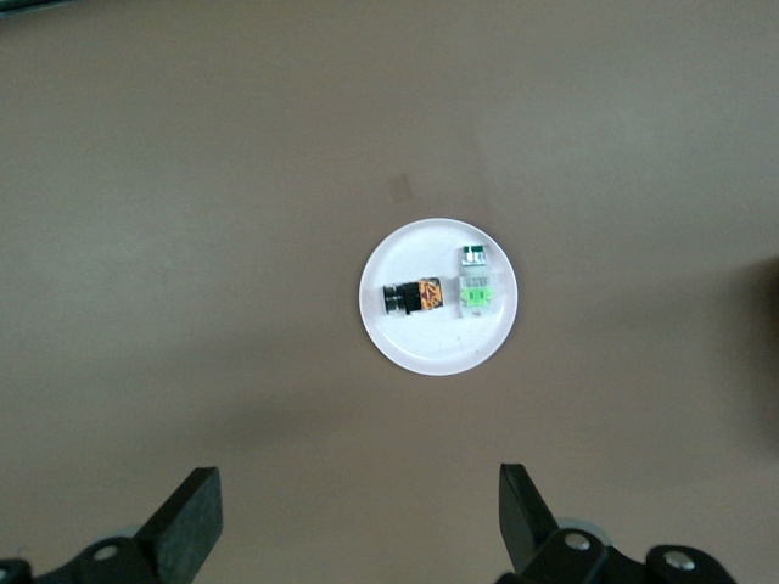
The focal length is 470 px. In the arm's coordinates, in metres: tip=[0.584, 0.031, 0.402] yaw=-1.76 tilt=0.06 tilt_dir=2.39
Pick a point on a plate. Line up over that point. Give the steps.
Plate: pixel (442, 341)
Going straight down, the gripper lands at: (395, 301)
Gap right in the image ≈ 0.055 m
Gap up in the image ≈ -0.049 m
Image right, in the arm's axes = (cos(yaw), sin(yaw)) = (cos(-1.76), sin(-1.76)) = (-0.188, -0.982)
Image up, in the arm's axes = (-sin(yaw), cos(yaw)) = (0.982, -0.188)
Move = gap right × image right + gap up × image up = 0.055 × (-0.188, -0.982) + (-0.049) × (0.982, -0.188) = (-0.058, -0.045) m
Target = tip + move = (0.584, 0.031) + (-0.058, -0.045) = (0.526, -0.014) m
Distance to move = √((-0.058)² + (-0.045)²) = 0.073 m
Lined up to begin with (within 0.02 m)? 0.073 ≥ 0.02, so no
